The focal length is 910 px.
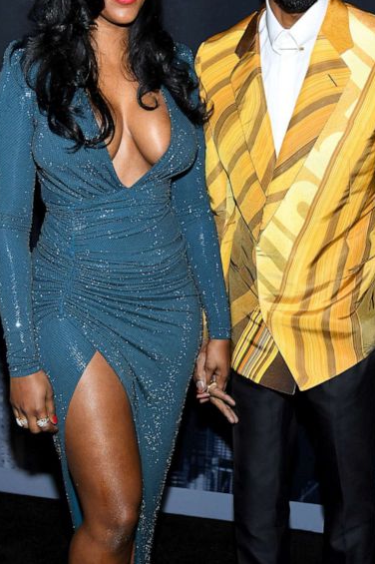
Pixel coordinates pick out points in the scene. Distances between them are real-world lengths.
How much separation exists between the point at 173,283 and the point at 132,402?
1.02 feet

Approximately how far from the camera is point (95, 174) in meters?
2.13

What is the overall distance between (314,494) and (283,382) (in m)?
1.20

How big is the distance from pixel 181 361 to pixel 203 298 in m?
0.22

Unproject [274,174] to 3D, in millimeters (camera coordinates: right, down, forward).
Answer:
(217, -268, 2268)

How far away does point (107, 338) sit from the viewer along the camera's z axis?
2.19 meters

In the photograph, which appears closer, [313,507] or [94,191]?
[94,191]

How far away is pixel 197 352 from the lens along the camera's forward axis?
240 centimetres

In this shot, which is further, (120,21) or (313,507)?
(313,507)

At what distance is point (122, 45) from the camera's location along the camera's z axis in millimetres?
2237

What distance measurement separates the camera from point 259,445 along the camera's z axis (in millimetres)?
2511

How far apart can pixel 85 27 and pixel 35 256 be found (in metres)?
0.56

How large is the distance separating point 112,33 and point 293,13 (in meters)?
0.45

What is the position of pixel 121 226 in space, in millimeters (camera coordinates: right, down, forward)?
(-158, -133, 2174)

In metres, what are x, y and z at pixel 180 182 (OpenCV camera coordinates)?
(-0.02, -0.26, 2.38)

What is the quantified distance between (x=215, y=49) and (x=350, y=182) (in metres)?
0.56

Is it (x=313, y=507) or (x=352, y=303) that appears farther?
(x=313, y=507)

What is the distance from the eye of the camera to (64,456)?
2272 millimetres

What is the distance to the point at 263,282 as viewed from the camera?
2344mm

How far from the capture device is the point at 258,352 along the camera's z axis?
2.41 m

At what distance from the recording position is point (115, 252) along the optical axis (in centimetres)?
218
